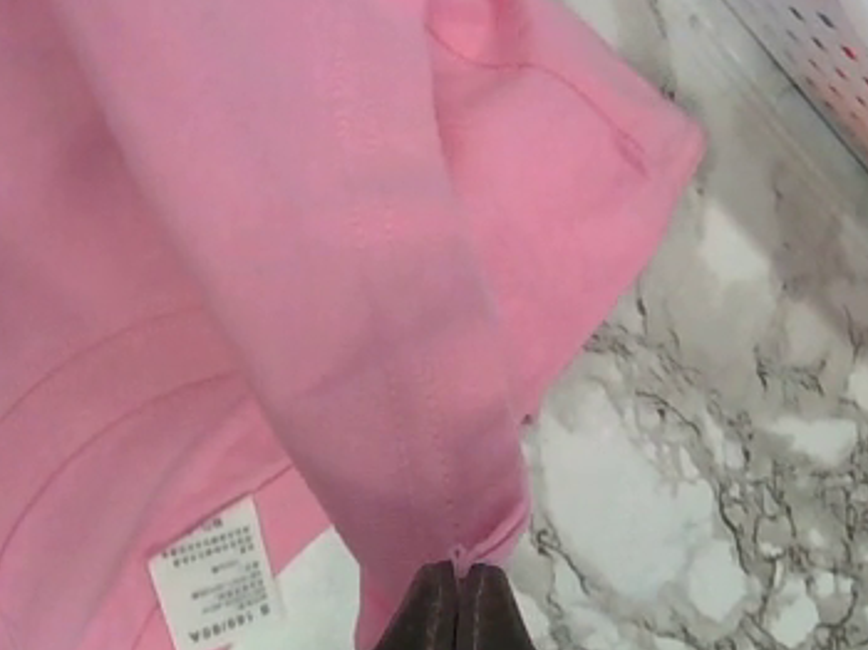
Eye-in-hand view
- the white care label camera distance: 11 in
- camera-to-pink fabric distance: 9 in
